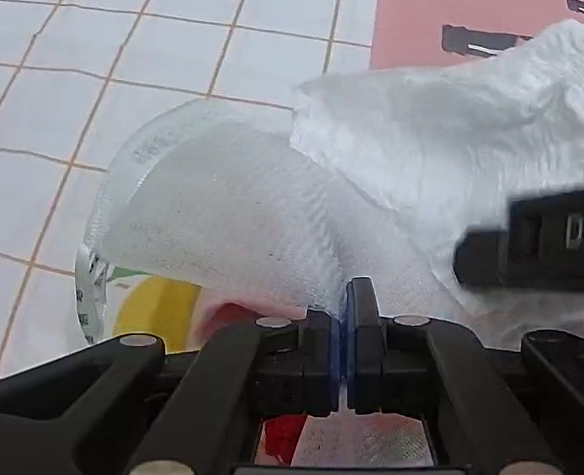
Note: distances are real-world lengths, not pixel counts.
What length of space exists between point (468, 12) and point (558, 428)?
0.284 meters

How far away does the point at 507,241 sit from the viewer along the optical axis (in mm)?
133

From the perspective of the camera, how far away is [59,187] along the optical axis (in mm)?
252

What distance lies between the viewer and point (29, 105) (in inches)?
10.70

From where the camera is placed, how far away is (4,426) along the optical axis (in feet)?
0.235

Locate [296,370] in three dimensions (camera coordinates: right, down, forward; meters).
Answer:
(0.001, 0.021, 0.099)

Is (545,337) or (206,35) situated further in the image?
(206,35)

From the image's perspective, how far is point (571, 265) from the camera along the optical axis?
0.357 ft

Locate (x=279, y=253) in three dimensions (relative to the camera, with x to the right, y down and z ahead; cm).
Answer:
(-0.3, 0.3, 13.0)

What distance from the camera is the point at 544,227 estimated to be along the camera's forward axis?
0.389ft

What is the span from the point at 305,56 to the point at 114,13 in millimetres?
103

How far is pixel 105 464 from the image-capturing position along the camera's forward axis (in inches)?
2.98

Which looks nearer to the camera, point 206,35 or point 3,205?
point 3,205

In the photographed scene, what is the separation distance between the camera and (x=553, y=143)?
174mm

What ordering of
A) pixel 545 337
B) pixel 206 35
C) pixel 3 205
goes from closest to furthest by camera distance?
pixel 545 337 < pixel 3 205 < pixel 206 35

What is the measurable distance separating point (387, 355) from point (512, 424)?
3.5cm

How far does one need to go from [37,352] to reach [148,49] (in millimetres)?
154

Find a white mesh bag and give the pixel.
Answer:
(229, 215)
